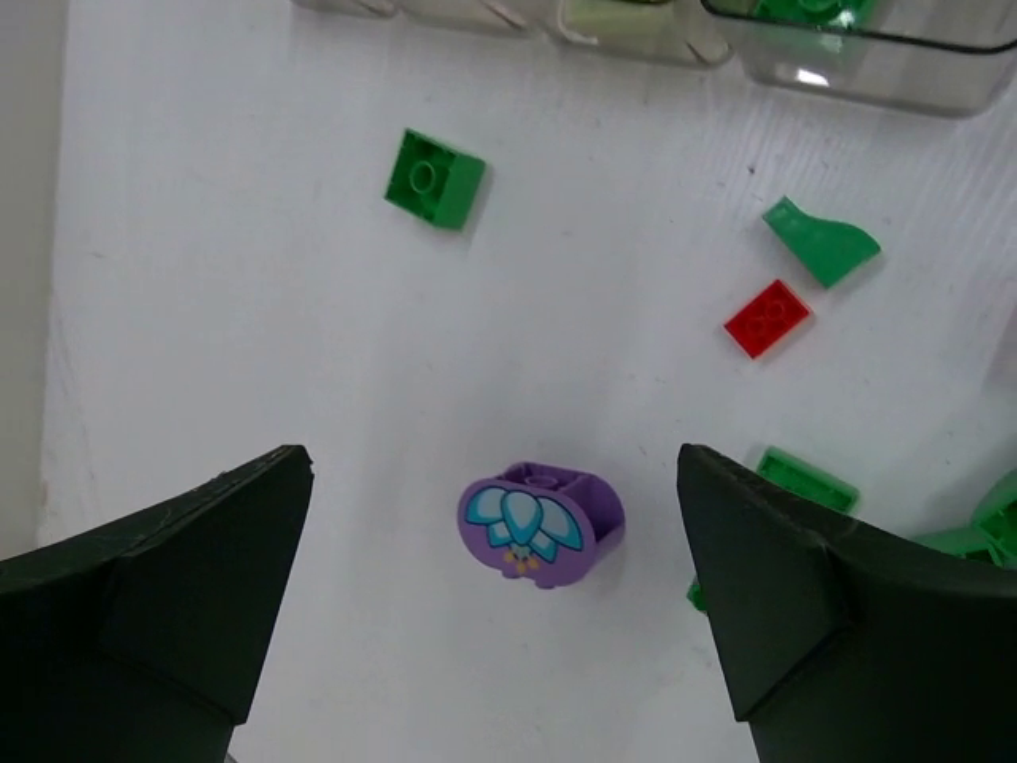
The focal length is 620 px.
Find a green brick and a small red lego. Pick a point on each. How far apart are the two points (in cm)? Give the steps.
Green brick: at (436, 178), depth ≈ 25.9 cm
Small red lego: at (768, 318), depth ≈ 21.0 cm
Offset in the image plane ≈ 13.5 cm
Depth offset = 25.9 - 21.0 = 4.9 cm
Total distance = √(offset in the image plane² + depth offset²) = √(13.5² + 4.9²) = 14.4 cm
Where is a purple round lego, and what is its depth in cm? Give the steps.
Location: (542, 523)
Opposite edges: (460, 509), (618, 541)
Size in pixels = √((618 - 460)² + (541 - 509)²) = 161 px
Real size ≈ 6.6 cm
Depth = focal length · real size / size in pixels = 620 · 6.6 / 161 = 25.4 cm
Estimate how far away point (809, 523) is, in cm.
9.3
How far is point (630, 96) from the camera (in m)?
0.233
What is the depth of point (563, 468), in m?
0.268
